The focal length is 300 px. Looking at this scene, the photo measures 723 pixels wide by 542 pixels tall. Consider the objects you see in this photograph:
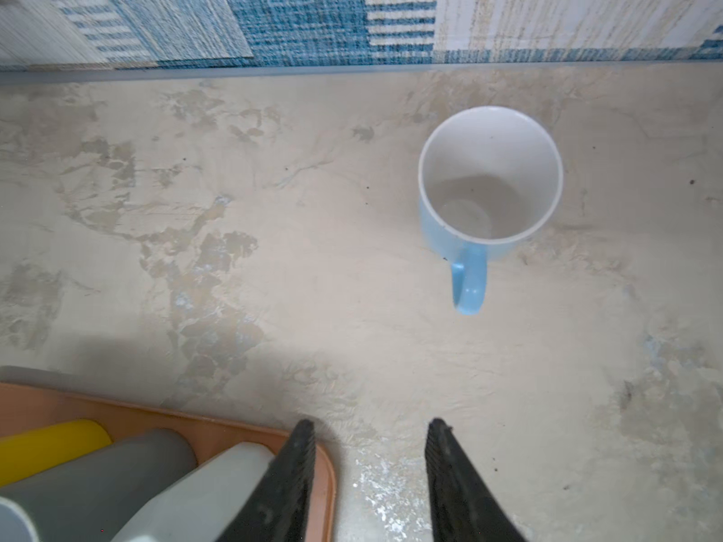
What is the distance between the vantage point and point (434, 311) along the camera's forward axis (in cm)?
26.8

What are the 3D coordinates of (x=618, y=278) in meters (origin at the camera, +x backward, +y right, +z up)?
(-0.251, 0.218, -0.006)

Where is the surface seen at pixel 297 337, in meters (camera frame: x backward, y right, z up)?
(-0.282, -0.058, -0.057)

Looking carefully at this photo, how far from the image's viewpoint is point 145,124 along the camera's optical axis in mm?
357

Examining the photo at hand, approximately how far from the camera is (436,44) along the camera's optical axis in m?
0.321

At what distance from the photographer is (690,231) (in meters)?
0.249

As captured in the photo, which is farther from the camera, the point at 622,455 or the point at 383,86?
the point at 383,86

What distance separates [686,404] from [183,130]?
0.525 metres

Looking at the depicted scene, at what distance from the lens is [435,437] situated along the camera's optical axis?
0.269 ft

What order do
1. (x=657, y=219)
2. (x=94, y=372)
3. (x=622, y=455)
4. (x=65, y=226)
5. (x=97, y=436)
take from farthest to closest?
(x=65, y=226)
(x=94, y=372)
(x=97, y=436)
(x=657, y=219)
(x=622, y=455)

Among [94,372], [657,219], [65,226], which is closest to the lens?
[657,219]

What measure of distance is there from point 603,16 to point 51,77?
24.76 inches

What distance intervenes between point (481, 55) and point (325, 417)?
0.380 meters

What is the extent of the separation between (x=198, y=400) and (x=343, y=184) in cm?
23.3

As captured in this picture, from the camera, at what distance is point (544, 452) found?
23.6cm

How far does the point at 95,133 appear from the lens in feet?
1.200

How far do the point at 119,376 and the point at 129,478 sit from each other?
4.75 inches

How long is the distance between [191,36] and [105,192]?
0.627ft

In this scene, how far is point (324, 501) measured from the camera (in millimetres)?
248

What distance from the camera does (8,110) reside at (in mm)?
395

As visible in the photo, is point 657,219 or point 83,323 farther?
point 83,323

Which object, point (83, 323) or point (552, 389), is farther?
point (83, 323)

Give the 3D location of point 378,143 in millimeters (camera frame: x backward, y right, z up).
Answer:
(-308, 18, 121)
